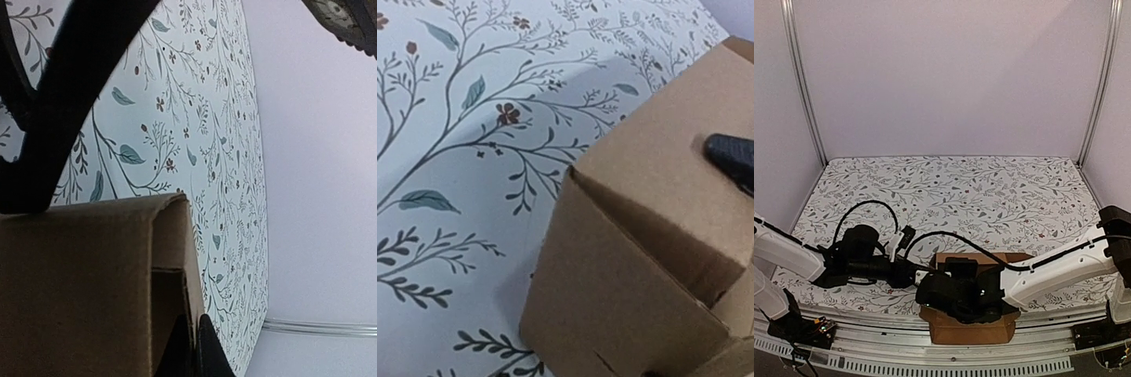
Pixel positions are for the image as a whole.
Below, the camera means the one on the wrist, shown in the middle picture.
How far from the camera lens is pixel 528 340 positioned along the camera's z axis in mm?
146

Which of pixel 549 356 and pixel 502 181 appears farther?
pixel 502 181

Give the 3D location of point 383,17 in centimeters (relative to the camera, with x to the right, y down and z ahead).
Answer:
(-10.5, -9.8, 18.0)

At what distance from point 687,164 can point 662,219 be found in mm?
25

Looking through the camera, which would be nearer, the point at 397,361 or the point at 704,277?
the point at 704,277

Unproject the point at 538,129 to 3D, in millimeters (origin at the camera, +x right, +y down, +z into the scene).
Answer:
(-15, -33, 206)

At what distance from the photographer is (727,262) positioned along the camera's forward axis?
0.248 feet

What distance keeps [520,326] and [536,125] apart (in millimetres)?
111

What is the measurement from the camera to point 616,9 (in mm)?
340

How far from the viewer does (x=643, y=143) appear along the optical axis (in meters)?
0.100

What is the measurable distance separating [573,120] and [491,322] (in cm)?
13.2

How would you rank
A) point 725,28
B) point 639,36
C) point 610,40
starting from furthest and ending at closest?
point 725,28, point 639,36, point 610,40

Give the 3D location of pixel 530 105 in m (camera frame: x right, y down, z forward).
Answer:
(-0.021, -0.048, 0.211)

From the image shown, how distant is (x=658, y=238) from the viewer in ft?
0.269

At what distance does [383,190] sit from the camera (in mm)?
143

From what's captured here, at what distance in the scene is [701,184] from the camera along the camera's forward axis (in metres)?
0.093

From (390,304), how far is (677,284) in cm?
10.5

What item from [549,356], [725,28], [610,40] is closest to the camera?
[549,356]

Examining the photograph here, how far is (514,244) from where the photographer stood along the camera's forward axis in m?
0.166

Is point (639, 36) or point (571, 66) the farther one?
point (639, 36)

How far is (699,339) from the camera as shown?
0.256ft

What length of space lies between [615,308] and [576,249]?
1.9 centimetres

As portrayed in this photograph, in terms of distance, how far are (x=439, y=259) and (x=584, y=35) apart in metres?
0.215
